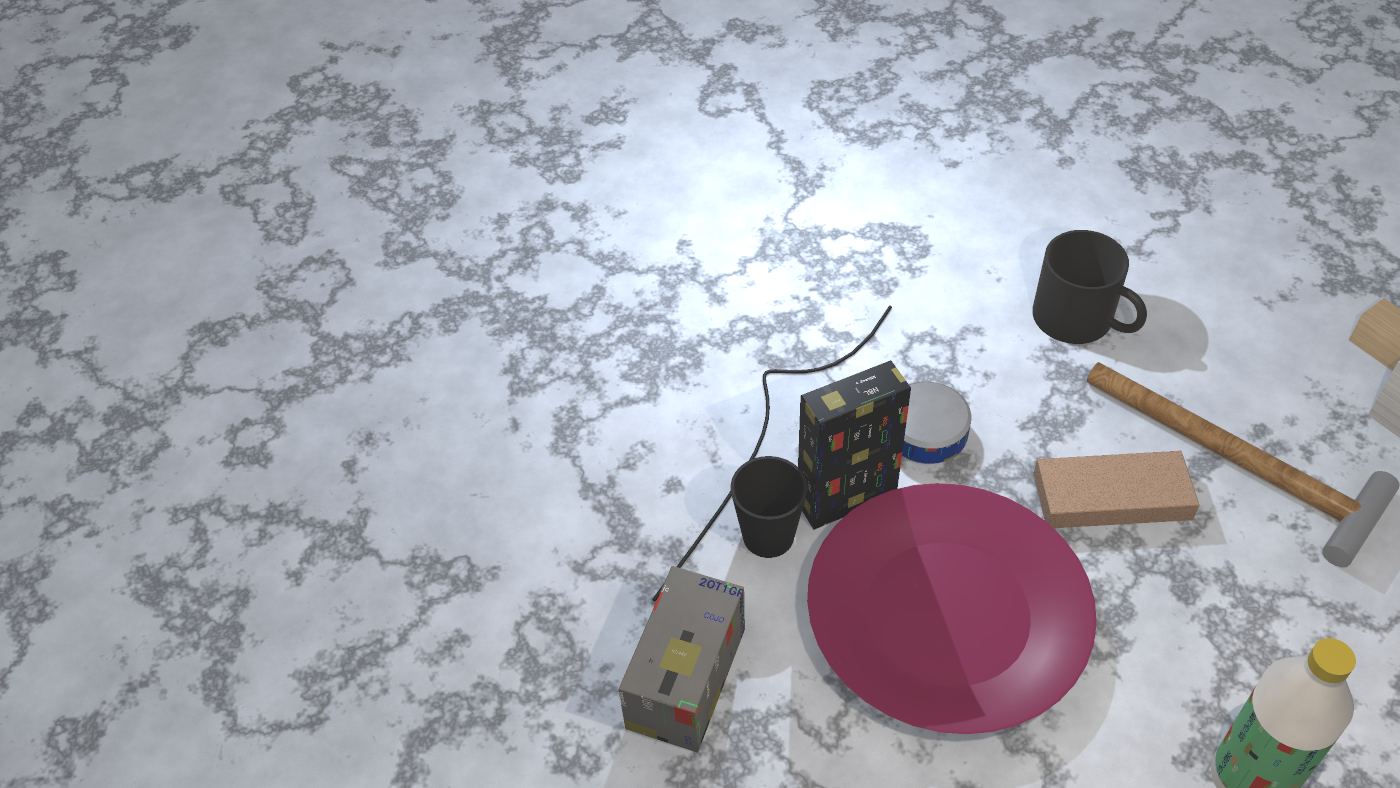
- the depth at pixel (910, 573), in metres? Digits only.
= 1.31
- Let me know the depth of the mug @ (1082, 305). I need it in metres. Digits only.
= 1.43
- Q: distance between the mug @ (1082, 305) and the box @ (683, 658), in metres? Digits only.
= 0.58
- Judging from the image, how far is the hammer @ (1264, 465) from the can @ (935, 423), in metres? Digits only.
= 0.32
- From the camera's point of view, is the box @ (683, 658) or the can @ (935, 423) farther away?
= can
